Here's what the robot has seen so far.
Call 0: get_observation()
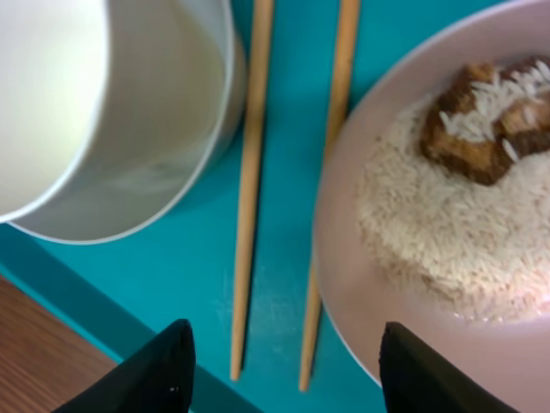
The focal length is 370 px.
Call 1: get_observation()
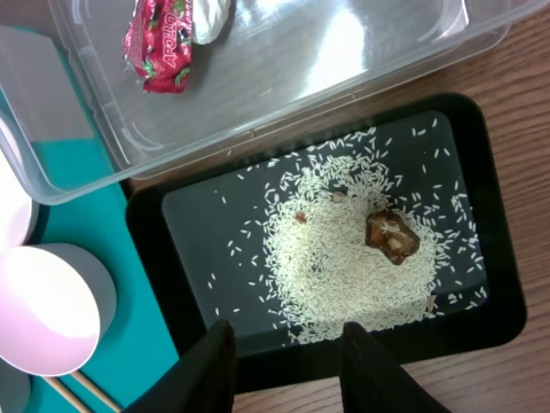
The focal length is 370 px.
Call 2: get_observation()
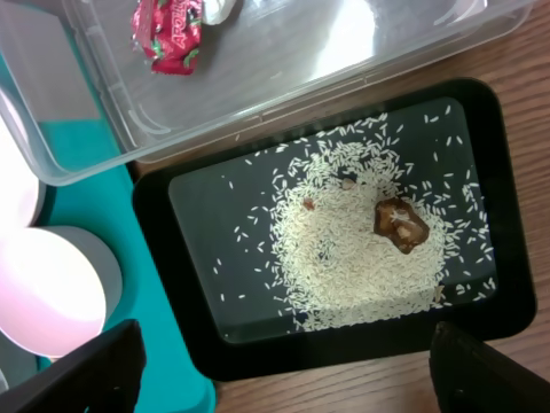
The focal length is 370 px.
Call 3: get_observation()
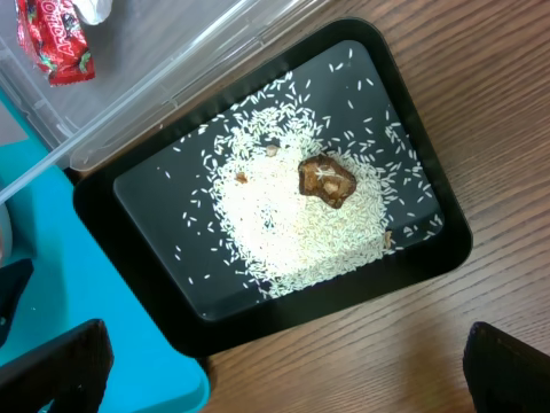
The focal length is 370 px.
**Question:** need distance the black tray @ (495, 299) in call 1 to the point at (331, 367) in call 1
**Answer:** 5.6 inches

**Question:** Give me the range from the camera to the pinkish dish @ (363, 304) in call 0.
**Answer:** 5.1 inches

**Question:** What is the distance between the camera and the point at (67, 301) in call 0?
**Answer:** 7.2 inches

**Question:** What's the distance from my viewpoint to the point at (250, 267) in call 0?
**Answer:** 6.5 inches

